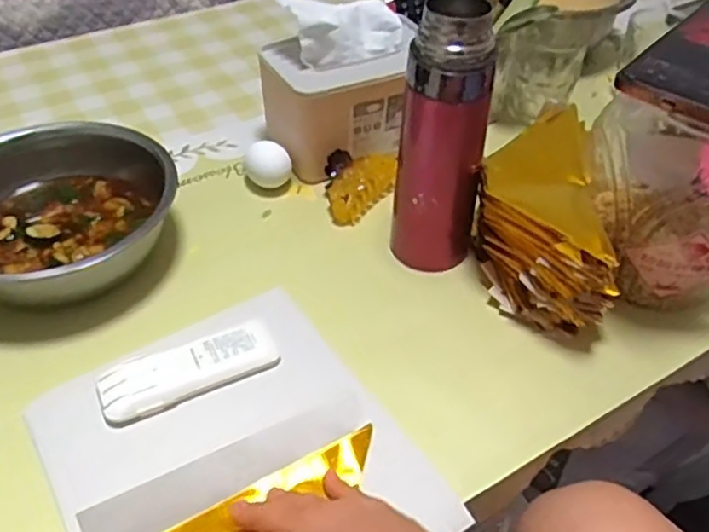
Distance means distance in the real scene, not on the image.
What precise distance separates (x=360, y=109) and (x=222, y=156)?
6.38 inches

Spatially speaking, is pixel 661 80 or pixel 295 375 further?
pixel 295 375

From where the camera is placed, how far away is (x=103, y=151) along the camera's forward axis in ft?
2.154

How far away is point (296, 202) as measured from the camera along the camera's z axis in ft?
2.095

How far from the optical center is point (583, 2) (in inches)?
31.18

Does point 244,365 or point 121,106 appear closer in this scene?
point 244,365

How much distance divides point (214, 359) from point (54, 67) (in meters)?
0.538

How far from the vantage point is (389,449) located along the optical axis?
1.454 ft

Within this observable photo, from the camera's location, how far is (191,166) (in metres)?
0.679

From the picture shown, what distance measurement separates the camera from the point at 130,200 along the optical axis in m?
0.608

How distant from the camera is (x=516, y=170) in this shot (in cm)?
56.7

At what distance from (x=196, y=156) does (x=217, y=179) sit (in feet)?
0.144

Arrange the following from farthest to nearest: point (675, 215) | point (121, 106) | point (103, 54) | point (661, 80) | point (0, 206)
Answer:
point (103, 54)
point (121, 106)
point (0, 206)
point (675, 215)
point (661, 80)

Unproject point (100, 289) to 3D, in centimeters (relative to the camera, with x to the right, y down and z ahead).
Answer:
(-21.2, 2.0, 56.1)

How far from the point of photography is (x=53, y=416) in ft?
1.514

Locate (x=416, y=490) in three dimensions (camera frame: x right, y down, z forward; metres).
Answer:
(0.039, 0.142, 0.424)

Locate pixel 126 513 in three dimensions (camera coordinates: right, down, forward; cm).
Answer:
(-13.5, 14.7, 39.8)

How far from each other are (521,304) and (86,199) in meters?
0.393

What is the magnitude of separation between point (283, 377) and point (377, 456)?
9.5 centimetres

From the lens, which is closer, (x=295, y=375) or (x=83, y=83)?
(x=295, y=375)

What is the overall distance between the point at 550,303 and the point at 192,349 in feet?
0.875

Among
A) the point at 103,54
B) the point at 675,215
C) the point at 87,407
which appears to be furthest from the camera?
the point at 103,54

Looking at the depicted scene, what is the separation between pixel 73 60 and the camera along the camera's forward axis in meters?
0.843
